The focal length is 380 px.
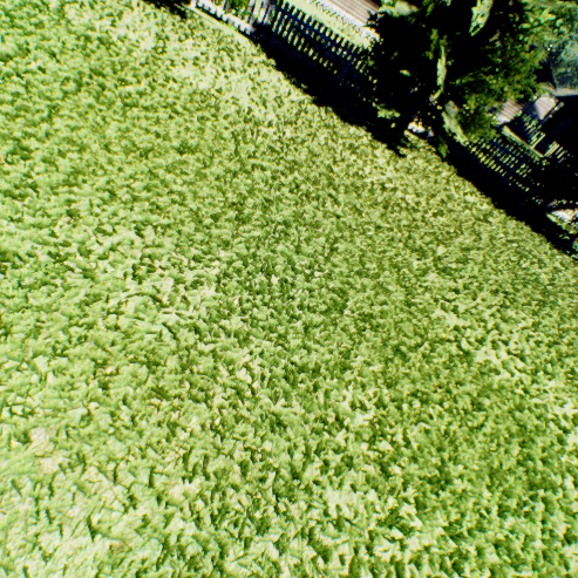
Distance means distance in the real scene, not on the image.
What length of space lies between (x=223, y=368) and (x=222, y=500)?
973 mm

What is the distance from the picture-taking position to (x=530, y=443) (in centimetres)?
443

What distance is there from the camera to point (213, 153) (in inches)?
207

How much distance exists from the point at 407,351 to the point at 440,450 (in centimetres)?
110

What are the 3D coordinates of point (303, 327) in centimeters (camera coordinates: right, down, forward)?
(14, 39, 385)

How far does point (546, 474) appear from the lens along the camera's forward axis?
4145 mm

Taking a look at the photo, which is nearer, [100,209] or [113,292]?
[113,292]

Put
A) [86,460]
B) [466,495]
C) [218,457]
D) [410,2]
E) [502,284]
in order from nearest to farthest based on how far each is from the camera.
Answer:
[86,460] → [218,457] → [466,495] → [502,284] → [410,2]

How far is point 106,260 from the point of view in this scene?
10.6ft

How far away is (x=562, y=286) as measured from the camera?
934 cm

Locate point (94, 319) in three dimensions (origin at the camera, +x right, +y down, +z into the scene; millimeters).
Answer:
(-1468, 224, 2798)

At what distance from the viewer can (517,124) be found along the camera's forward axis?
125 feet

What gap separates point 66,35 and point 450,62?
8580mm

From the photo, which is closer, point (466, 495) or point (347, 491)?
point (347, 491)

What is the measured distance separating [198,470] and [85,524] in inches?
27.2

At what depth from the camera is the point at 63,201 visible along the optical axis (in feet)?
11.2

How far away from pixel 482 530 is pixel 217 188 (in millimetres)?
4418

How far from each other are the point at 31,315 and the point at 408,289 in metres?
4.48

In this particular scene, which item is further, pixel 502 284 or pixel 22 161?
pixel 502 284

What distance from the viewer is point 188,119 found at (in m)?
5.63

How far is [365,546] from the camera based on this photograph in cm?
275

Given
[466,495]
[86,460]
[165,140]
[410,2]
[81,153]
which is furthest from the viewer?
[410,2]

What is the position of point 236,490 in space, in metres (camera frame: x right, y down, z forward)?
(-0.35, 1.33, 2.54)
